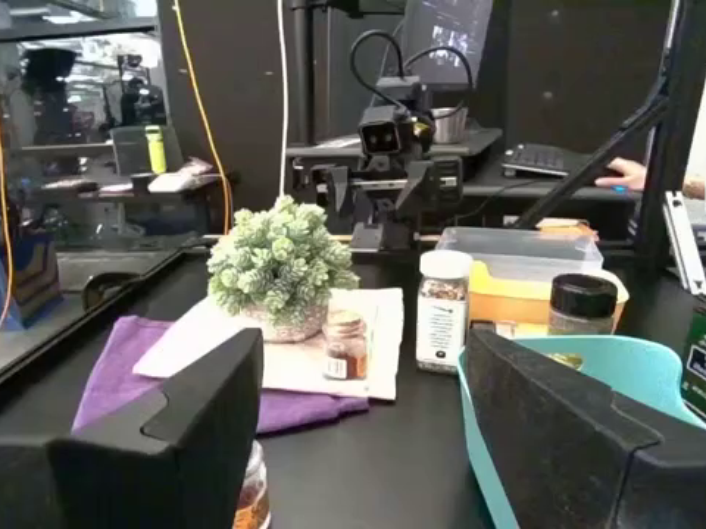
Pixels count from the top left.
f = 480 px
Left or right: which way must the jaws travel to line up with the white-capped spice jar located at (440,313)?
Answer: right
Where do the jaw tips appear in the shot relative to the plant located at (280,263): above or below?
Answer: below
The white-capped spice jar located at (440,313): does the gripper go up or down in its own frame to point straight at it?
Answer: down
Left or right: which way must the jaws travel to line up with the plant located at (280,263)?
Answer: left
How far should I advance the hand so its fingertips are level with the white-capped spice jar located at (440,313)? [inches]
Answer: 11.4 in
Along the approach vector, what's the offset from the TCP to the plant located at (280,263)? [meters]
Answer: 0.316 m
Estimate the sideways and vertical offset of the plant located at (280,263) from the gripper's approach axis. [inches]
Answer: left: 1.5 in, then down: 3.5 in
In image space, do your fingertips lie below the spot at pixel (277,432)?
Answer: no
